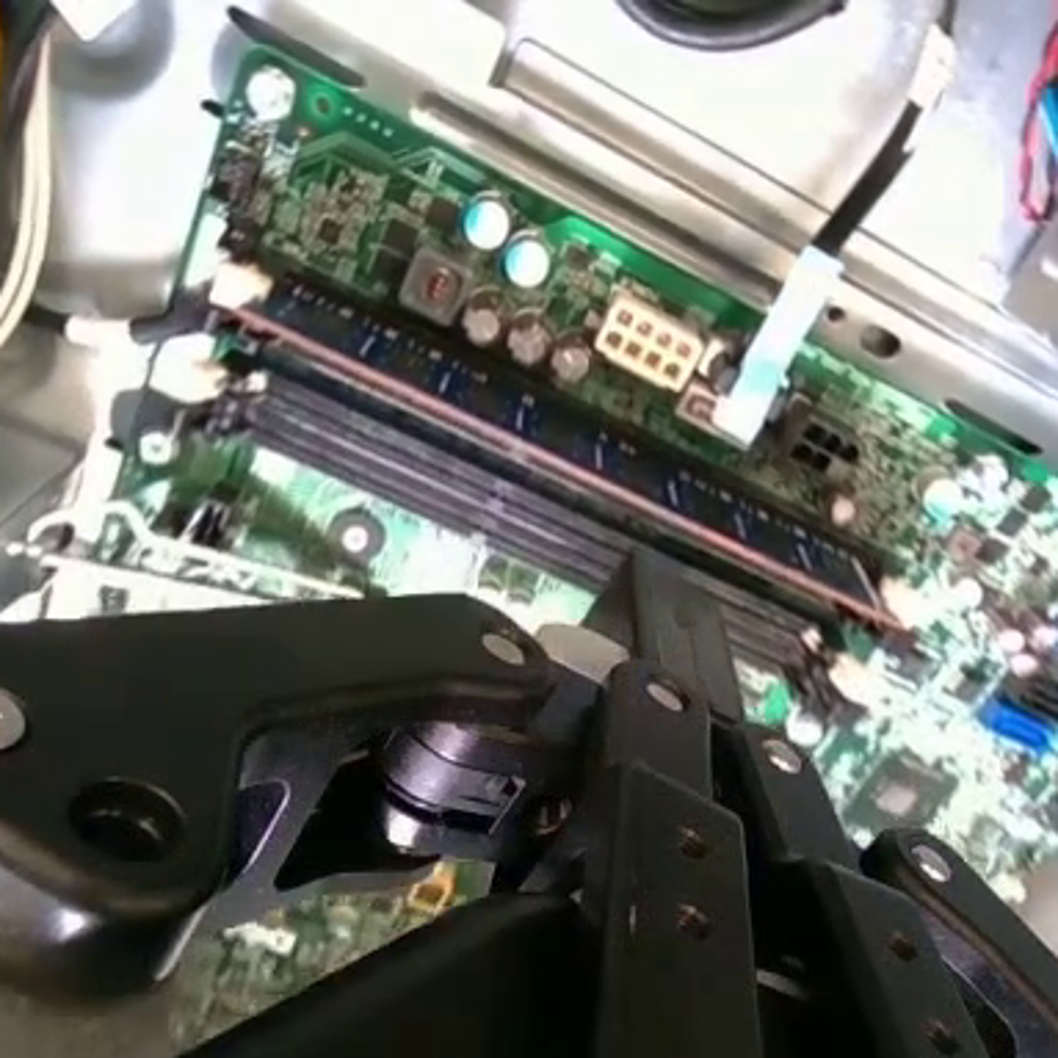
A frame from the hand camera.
1. real length of the white connector seen at (656, 346)? (Unit: cm) Round it.
~2 cm
2. Quick one: depth of the white connector seen at (656, 346)? (Unit: cm) Round it.
~21 cm
